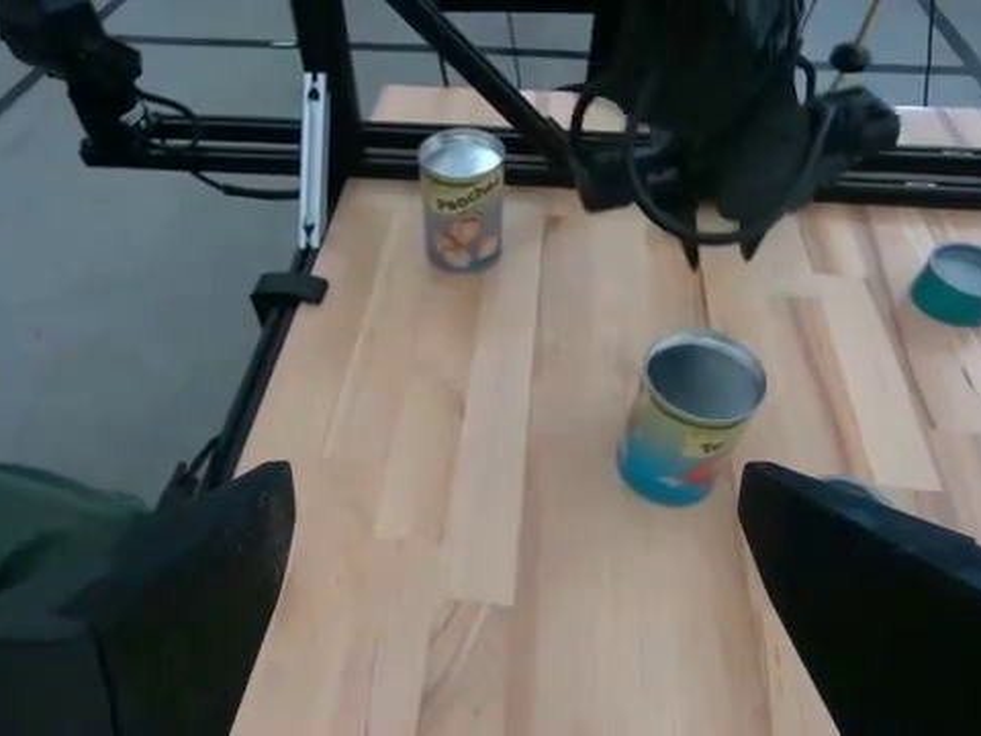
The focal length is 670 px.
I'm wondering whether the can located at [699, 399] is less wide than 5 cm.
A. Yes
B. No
B. No
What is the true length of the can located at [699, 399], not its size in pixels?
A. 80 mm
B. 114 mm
B. 114 mm
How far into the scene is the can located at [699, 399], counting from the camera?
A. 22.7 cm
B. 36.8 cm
B. 36.8 cm
